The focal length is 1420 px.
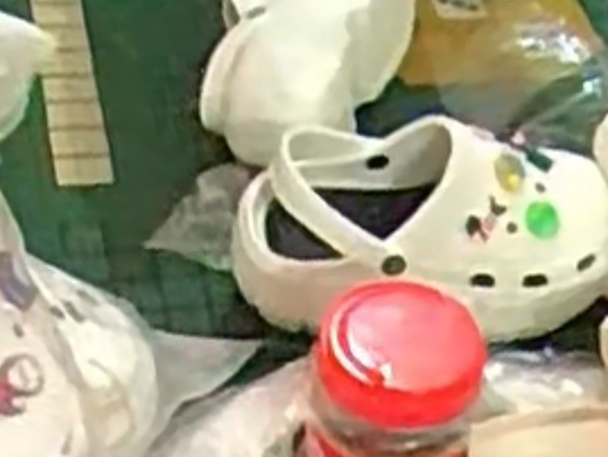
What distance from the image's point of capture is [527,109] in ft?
3.500

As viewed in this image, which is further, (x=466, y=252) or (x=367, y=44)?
(x=367, y=44)

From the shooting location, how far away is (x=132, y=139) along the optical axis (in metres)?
0.984

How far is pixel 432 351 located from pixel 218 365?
0.604 feet

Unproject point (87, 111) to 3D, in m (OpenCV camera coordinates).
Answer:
(-0.146, -0.078, 0.966)

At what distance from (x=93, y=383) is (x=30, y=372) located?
0.099 metres

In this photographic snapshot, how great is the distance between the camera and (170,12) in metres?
1.095

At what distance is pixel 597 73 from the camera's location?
105.7 cm

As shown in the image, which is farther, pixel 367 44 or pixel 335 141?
pixel 367 44

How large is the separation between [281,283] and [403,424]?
0.501 feet

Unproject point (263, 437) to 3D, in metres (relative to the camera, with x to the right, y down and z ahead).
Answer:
(-0.022, 0.114, 0.777)

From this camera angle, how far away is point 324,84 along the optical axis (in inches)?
36.71

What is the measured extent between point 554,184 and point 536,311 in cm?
8.0

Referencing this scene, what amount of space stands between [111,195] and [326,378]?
0.891 feet

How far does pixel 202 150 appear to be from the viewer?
3.213 ft

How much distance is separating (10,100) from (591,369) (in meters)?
0.389

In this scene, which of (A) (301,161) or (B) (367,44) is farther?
(B) (367,44)

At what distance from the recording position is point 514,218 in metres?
0.857

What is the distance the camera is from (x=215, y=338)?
86.9 centimetres

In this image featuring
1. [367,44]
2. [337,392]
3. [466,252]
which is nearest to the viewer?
[337,392]

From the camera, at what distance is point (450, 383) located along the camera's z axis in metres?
0.707

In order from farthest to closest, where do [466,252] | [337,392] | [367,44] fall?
[367,44], [466,252], [337,392]

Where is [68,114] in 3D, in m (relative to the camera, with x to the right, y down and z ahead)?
(-0.158, -0.077, 0.970)
